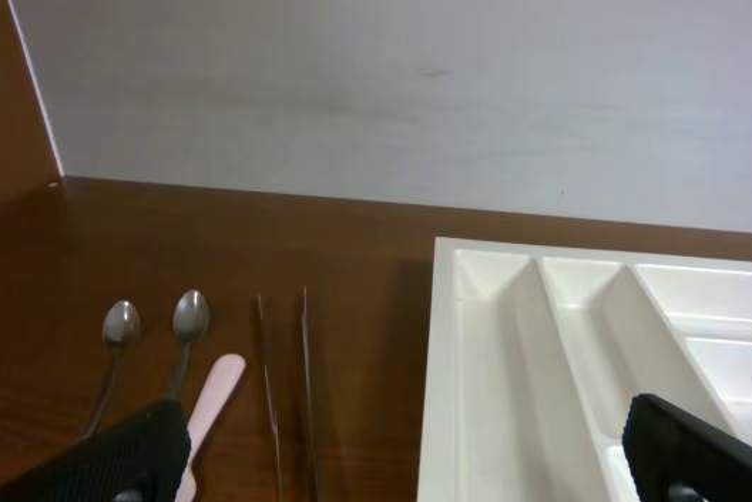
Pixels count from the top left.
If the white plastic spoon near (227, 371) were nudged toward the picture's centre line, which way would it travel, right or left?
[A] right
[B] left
A
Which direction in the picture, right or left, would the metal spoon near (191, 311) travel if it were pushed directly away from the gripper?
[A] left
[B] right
A
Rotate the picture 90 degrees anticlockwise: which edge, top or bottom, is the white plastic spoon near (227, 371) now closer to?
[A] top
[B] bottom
B
